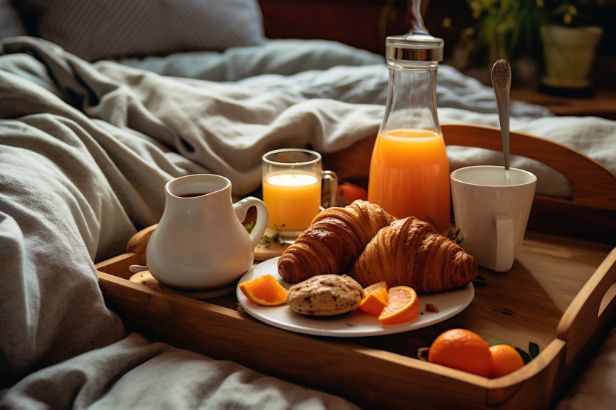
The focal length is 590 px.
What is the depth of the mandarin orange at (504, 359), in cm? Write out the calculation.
Edges: (492, 361), (523, 361)
Actual size ≈ 3.5 cm
Apparent size = 523 - 492 = 31 px
Distance from the camera = focal length * actual size / apparent size = 590 * 3.5 / 31 = 66.6 cm
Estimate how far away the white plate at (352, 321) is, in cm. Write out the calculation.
Edges: (239, 282), (463, 310)
Actual size ≈ 27.4 cm
Apparent size = sqrt((463 - 239)^2 + (310 - 282)^2) = 226 px
Distance from the camera = focal length * actual size / apparent size = 590 * 27.4 / 226 = 71.5 cm
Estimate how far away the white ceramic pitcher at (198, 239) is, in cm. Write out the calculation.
Edges: (227, 178), (178, 289)
Actual size ≈ 16.4 cm
Apparent size = sqrt((227 - 178)^2 + (289 - 178)^2) = 121 px
Distance from the camera = focal length * actual size / apparent size = 590 * 16.4 / 121 = 80.0 cm
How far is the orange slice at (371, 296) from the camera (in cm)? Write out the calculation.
Edges: (377, 282), (377, 316)
Actual size ≈ 4.1 cm
Apparent size = 316 - 282 = 34 px
Distance from the camera = focal length * actual size / apparent size = 590 * 4.1 / 34 = 71.1 cm
